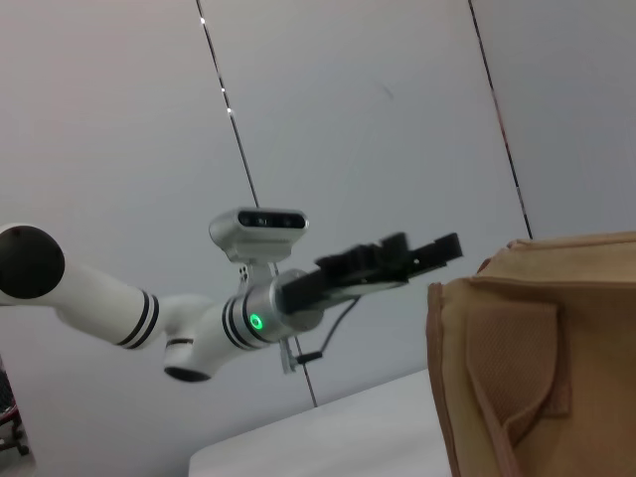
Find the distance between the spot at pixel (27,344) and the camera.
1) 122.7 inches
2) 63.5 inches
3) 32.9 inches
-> 3
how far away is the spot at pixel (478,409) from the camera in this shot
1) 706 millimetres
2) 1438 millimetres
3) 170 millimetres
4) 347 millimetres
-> 4
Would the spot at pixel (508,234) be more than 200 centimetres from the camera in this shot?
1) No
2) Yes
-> 1
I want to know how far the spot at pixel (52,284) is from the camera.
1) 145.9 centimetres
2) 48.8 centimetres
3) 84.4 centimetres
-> 2
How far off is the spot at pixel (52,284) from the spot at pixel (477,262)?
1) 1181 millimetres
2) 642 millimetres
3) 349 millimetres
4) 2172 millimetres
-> 2
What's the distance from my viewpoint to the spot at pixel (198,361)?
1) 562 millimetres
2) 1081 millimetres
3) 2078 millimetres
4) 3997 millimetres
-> 1
